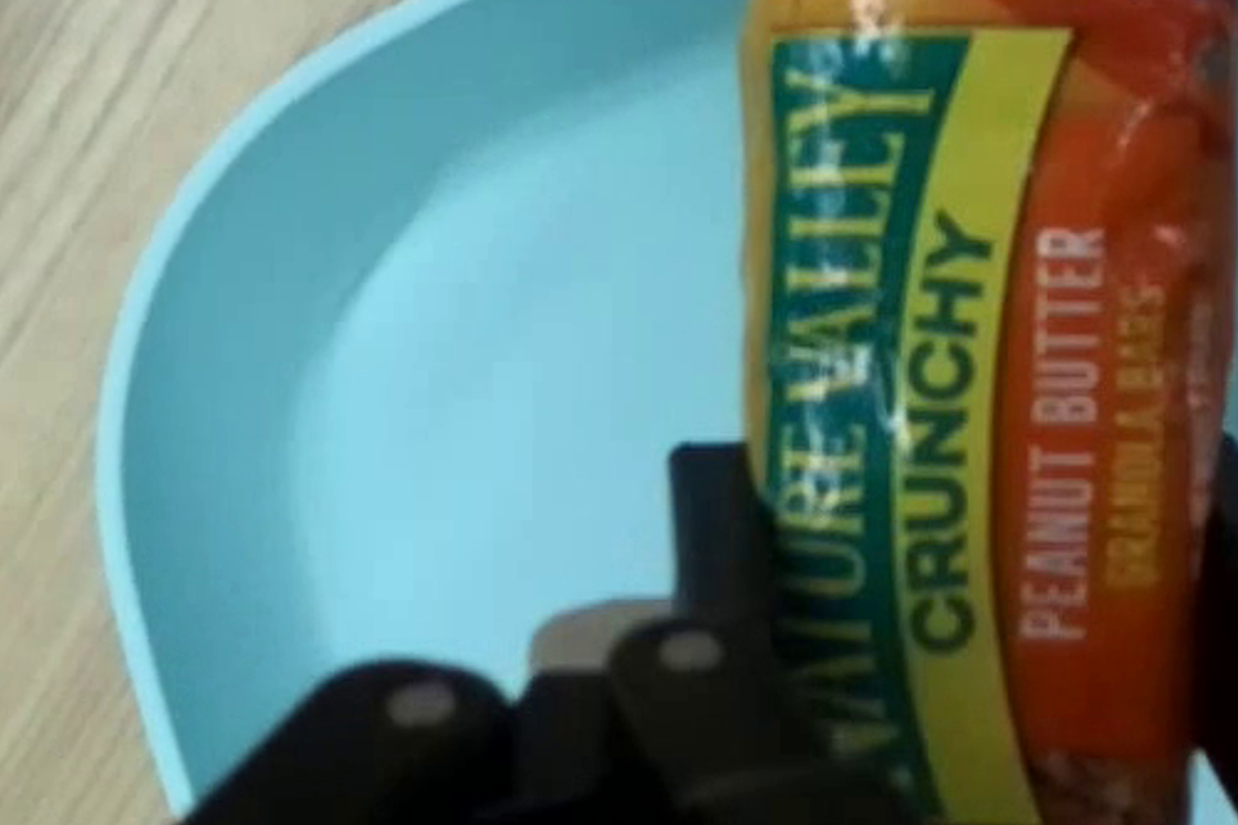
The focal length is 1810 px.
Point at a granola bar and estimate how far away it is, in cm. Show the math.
Position in the image: (984, 283)
Opposite edges: (747, 264), (1233, 308)
Apparent span = √((1233 − 747)² + (308 − 264)²) = 488 px
Real span ≈ 3.8 cm
Depth = focal length × real span / apparent span = 1810 × 3.8 / 488 = 14.1 cm
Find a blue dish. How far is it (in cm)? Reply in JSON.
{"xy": [489, 308], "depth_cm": 25.3}
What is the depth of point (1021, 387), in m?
0.139
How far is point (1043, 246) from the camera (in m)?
0.137
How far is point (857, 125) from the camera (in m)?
0.139
